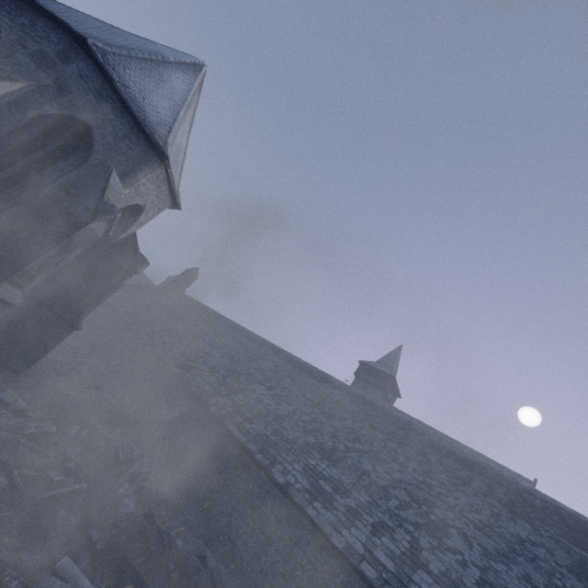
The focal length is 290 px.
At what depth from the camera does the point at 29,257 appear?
6.71m

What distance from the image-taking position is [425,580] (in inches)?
309

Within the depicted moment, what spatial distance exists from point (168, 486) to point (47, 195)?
32.1 feet

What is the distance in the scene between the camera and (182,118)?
1005cm

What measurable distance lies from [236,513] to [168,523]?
260 centimetres

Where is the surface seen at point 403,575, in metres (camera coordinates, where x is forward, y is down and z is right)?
(7.88, 7.54, 2.94)

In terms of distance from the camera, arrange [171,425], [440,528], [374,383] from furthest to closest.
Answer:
[374,383]
[171,425]
[440,528]

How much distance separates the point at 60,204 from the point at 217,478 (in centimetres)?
1062

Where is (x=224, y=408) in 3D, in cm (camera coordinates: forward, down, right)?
(1397, 543, -330)

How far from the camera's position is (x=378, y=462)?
39.8 feet

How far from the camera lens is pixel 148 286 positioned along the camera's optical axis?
36719 mm

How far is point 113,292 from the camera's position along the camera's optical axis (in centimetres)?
1010

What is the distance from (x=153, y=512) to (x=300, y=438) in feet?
19.8

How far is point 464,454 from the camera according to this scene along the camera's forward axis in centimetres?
1398

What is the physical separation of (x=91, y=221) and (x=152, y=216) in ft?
11.7

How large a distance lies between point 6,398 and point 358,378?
94.8 feet

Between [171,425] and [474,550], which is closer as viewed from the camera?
[474,550]

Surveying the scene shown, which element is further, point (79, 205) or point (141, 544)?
point (79, 205)

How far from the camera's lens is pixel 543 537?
9891mm

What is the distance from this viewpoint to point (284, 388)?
1723 centimetres

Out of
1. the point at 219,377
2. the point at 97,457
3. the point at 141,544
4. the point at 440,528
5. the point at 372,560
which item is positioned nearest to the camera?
the point at 141,544

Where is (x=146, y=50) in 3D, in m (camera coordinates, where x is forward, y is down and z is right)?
(8.96, -7.41, -4.49)

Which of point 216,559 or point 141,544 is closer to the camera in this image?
point 141,544
